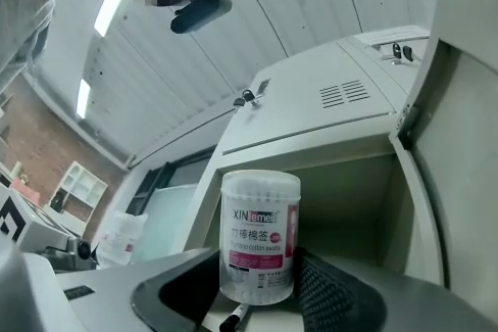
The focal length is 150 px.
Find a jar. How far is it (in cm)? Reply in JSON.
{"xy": [259, 233], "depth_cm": 7.7}
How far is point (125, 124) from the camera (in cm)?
252.8
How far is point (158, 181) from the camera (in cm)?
268.5
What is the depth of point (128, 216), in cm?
96.3
